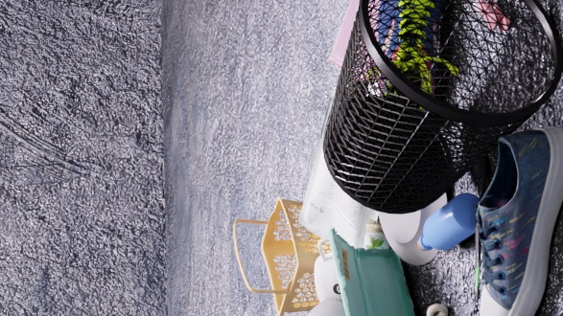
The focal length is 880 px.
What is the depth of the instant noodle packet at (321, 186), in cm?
132.4
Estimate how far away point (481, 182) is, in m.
0.998
